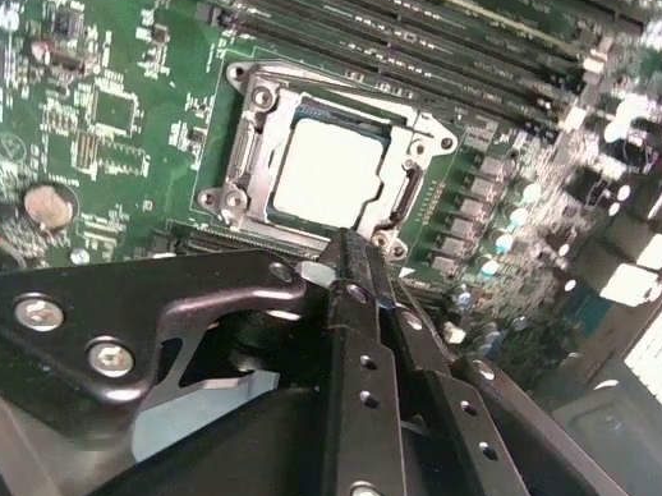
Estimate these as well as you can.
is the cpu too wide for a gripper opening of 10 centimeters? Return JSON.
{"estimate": false}
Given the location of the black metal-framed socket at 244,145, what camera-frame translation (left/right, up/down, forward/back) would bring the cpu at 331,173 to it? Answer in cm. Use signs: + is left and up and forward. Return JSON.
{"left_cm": 3.7, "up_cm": 1.0, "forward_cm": -0.7}
